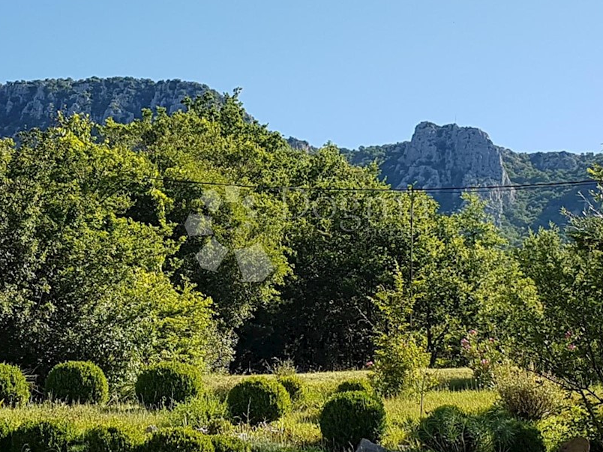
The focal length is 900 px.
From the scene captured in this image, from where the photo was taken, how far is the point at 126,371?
15.6m

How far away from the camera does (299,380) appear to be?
14.1 meters

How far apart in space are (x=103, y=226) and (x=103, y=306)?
4.06 metres

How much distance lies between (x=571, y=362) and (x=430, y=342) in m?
12.9

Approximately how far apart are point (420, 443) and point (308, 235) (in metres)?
17.4

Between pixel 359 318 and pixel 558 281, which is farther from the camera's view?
pixel 359 318

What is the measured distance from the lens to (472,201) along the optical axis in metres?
29.5

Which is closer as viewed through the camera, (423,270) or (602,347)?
(602,347)

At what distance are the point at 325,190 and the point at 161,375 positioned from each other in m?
16.0

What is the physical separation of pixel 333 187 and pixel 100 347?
1472 cm

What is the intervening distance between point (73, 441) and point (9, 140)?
456 inches

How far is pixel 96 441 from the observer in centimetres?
815

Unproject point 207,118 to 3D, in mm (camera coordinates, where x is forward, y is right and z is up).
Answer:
(34733, -3616, 4125)

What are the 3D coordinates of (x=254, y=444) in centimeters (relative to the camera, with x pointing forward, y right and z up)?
(940, -49, -228)

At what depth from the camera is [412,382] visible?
1324 centimetres

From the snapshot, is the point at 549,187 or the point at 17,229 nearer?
the point at 17,229

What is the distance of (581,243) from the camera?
11.9 meters

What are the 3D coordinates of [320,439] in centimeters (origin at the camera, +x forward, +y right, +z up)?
(994, 21, -237)

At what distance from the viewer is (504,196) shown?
5527 centimetres

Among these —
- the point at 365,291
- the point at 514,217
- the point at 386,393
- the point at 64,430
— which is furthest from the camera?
the point at 514,217

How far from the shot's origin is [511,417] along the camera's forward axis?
34.1 ft

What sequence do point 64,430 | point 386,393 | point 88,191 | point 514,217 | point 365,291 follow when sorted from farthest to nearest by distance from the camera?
point 514,217, point 365,291, point 88,191, point 386,393, point 64,430

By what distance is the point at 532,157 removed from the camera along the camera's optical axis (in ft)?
221
